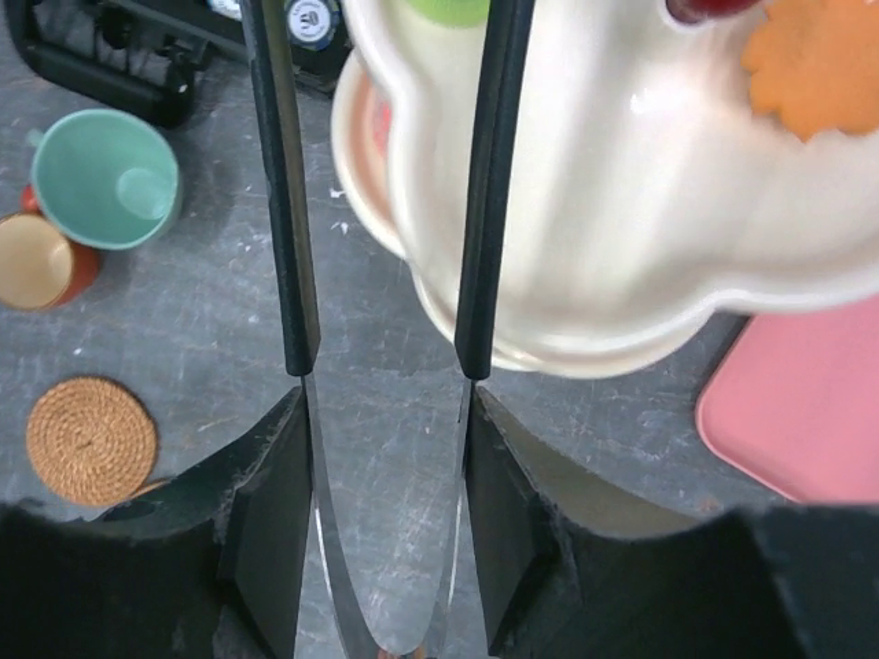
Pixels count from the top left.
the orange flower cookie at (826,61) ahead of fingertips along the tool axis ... 3.2 inches
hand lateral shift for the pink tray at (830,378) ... right: 12.1 inches
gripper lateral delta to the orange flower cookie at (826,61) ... right: 4.8 inches
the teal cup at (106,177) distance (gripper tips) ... 14.3 inches
